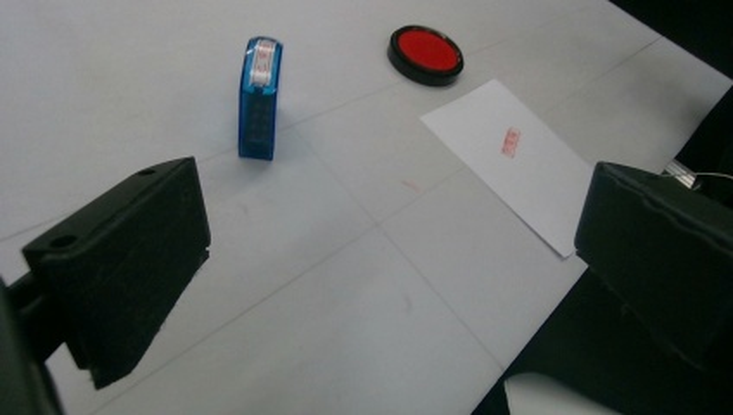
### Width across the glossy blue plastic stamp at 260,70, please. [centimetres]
It's about 1.8 cm across.

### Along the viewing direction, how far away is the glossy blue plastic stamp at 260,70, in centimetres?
That's 20.1 cm.

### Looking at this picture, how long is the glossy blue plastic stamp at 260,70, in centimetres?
7.1 cm or so.

